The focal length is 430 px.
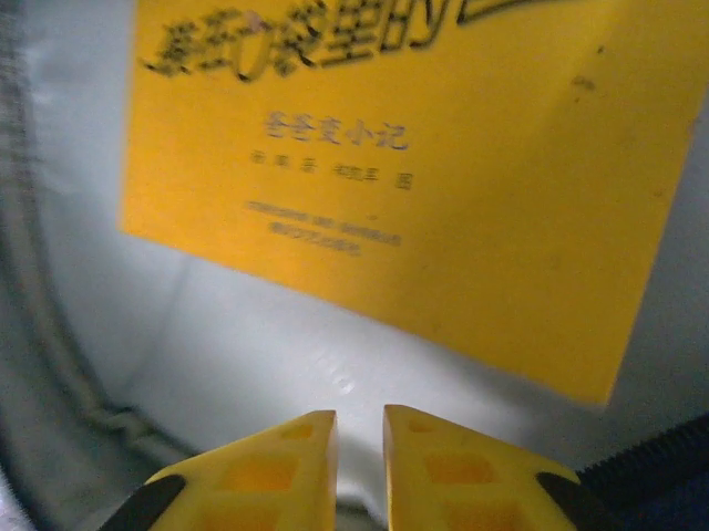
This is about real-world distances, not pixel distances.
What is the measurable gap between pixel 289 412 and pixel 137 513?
0.247 feet

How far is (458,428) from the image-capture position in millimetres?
78

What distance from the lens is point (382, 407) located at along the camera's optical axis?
4.50 inches

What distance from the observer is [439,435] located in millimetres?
77

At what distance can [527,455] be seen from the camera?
0.07 metres

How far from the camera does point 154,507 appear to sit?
5.7 centimetres

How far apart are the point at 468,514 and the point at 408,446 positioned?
16 mm

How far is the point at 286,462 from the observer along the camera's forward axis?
0.232 feet

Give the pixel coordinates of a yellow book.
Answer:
(421, 166)

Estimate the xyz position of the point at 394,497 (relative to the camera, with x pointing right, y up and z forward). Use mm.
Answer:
(7, -41, 76)

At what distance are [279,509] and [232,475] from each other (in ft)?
0.05

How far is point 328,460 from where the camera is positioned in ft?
0.26

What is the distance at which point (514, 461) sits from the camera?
6.7 cm

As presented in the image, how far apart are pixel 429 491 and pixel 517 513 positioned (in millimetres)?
12

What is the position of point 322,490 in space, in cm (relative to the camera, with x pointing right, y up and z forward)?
(-0.5, -3.7, 7.1)
